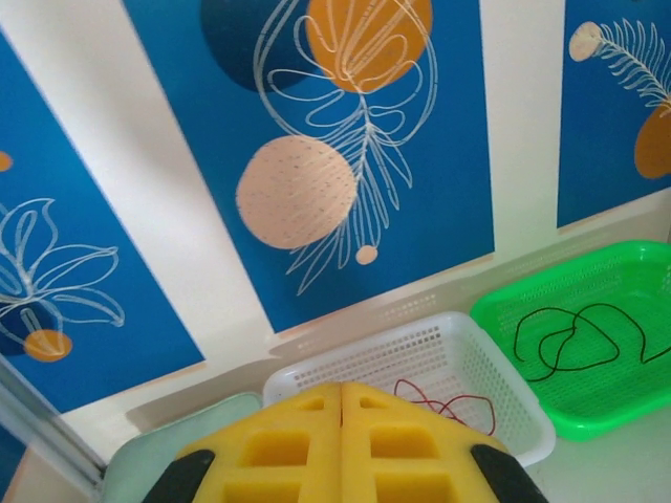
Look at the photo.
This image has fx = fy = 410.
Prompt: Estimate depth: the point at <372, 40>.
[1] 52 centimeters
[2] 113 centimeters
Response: 1

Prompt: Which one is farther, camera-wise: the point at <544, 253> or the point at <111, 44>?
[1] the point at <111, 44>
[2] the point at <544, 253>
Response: 2

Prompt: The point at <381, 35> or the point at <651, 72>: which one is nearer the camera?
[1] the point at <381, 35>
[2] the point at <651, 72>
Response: 1

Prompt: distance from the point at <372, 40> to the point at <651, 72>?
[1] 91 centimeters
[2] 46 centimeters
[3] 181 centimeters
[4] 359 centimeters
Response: 2

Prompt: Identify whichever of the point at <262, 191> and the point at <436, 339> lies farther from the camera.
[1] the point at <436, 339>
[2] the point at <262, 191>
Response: 1

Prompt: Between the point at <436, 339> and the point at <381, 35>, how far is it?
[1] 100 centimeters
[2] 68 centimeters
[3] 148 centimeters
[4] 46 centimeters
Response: 4

